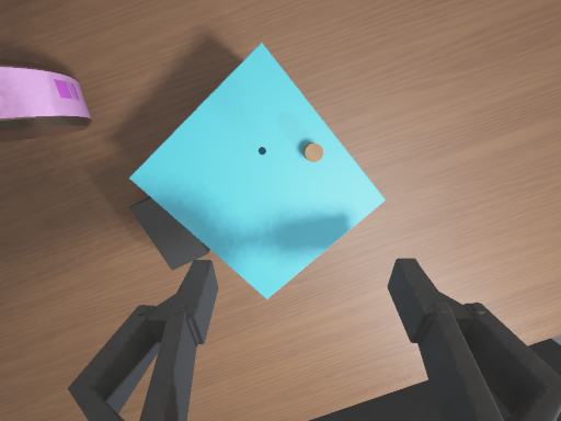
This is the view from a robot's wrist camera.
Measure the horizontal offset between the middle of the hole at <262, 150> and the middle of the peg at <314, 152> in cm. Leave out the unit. 3.0
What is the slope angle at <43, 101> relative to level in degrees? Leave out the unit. 62
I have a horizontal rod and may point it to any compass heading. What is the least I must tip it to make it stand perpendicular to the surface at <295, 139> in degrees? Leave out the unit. 90
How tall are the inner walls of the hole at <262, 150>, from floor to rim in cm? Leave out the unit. 0.8
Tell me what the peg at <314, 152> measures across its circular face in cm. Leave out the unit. 1.1
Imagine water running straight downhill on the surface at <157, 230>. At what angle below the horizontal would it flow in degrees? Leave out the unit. 0
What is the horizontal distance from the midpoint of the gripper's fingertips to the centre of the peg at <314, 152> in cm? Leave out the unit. 6.3
